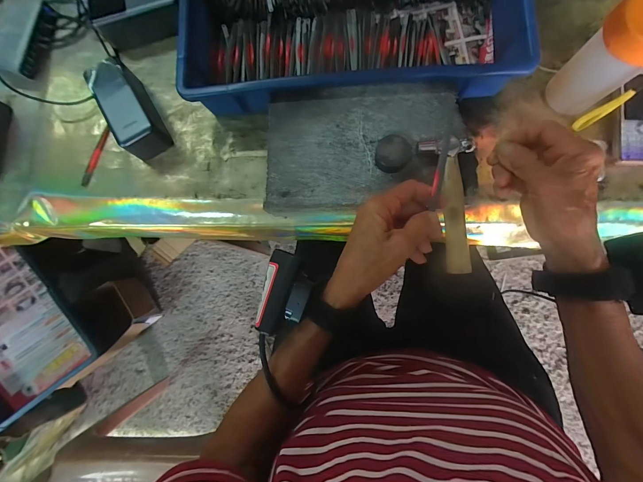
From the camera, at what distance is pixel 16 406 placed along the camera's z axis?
0.758 meters

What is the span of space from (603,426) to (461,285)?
0.767 feet

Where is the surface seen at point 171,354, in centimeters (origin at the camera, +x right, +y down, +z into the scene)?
(-46.1, 34.9, 91.9)

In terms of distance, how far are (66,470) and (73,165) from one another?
1.627ft

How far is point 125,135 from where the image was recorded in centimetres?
38.5

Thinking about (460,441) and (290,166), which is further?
(290,166)

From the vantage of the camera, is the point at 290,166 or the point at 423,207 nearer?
the point at 423,207

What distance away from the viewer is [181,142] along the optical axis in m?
0.431

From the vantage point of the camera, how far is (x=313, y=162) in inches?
14.10

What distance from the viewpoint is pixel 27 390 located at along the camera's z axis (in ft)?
2.510

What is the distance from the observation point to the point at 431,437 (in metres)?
0.221

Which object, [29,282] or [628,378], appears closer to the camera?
[628,378]

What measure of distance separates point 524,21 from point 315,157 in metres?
0.284

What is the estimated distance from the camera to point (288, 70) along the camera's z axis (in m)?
0.405

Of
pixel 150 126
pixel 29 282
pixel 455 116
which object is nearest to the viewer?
pixel 455 116

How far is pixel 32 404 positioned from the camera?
719 millimetres

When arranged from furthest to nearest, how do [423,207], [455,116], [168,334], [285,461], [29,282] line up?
[168,334] → [29,282] → [455,116] → [423,207] → [285,461]

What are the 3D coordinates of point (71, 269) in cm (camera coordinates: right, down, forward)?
(-66.8, 7.6, 79.9)

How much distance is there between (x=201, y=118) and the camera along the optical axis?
43.8 cm

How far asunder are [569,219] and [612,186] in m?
0.229

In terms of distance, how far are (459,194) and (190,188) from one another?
347mm

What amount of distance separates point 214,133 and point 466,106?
13.87 inches

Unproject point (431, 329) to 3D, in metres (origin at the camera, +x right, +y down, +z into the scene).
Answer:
(0.174, 0.140, 0.475)
